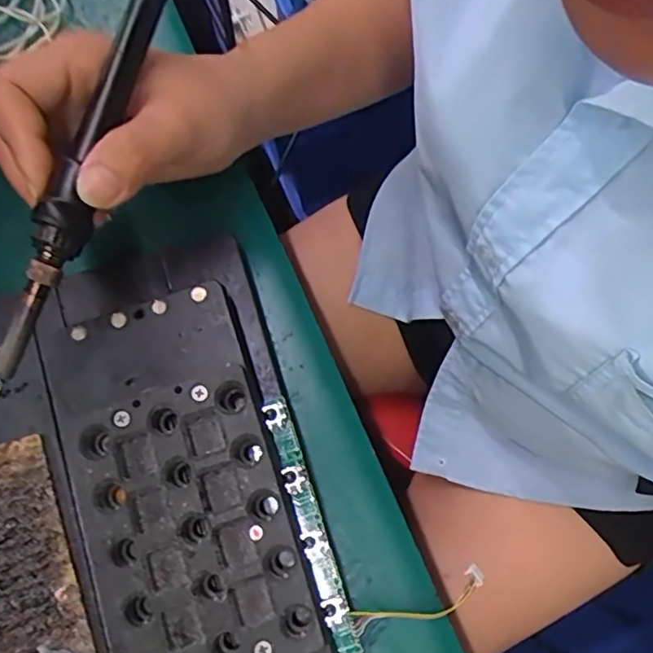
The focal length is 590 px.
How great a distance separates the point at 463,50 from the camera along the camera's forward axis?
25.5 cm

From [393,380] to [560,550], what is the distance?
0.20m

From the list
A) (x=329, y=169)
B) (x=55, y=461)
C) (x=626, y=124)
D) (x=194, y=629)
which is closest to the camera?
(x=626, y=124)

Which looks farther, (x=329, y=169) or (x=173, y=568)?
(x=329, y=169)

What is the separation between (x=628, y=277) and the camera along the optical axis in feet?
0.73

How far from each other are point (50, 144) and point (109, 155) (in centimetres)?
2.6

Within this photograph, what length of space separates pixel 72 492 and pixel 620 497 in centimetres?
35.9

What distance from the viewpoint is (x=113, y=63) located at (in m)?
0.25

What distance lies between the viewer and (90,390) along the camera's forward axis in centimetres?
27.3

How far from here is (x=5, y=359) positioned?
0.24 metres

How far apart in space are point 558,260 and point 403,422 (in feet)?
1.22

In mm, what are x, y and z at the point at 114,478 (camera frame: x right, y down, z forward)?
(-92, 67, 258)

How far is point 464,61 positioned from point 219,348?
16.3 cm

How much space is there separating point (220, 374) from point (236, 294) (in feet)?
0.15

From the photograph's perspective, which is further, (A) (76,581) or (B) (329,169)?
(B) (329,169)

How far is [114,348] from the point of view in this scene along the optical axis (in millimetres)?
277

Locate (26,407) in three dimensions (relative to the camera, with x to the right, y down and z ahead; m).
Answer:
(-0.138, 0.038, 0.277)

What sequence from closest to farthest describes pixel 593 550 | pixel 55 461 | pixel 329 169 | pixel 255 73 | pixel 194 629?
pixel 194 629
pixel 55 461
pixel 255 73
pixel 593 550
pixel 329 169

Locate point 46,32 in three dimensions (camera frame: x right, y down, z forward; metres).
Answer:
(-0.151, -0.158, 0.347)

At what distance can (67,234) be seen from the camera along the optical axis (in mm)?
244

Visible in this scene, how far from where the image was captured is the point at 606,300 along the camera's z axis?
0.765 feet

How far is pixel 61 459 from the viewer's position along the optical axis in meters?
0.27
